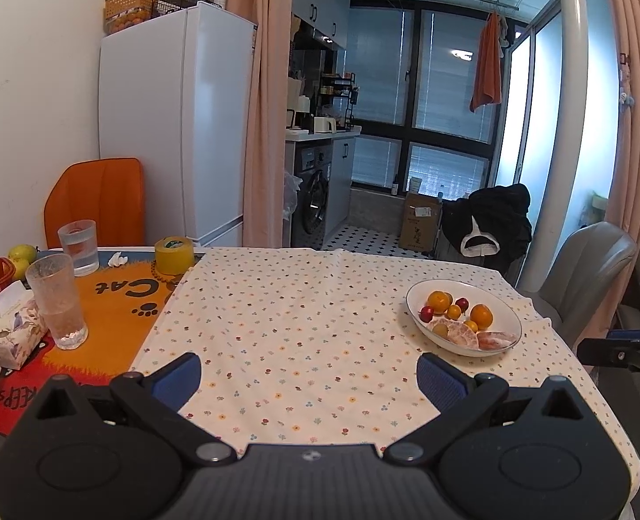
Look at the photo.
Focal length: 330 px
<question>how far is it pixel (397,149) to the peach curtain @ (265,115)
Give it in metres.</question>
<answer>1.92 m</answer>
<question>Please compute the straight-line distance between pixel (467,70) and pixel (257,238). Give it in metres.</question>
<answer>2.44 m</answer>
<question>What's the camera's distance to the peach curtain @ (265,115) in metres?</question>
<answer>1.29 m</answer>
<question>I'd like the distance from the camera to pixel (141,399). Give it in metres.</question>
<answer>0.07 m</answer>
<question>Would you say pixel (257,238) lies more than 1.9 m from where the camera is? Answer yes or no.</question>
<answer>No</answer>
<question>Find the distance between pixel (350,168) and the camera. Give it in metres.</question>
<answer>2.88 m</answer>
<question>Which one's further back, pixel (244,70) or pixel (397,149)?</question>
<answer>Pixel (397,149)</answer>
